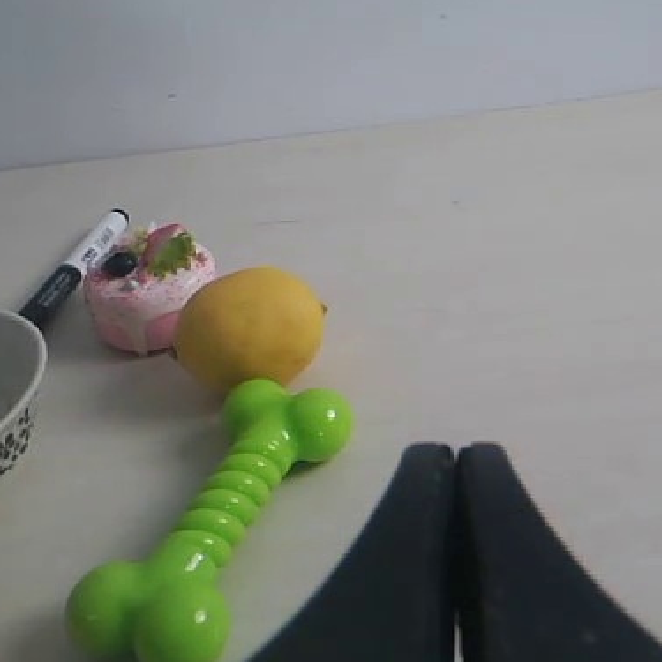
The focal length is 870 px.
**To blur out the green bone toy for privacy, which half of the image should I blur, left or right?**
left

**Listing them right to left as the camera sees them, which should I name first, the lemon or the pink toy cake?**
the lemon

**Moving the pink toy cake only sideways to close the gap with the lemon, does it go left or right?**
right

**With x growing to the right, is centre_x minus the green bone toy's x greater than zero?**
yes

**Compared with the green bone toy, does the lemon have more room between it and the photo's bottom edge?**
yes

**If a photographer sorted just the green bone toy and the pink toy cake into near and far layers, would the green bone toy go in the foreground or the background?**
the foreground

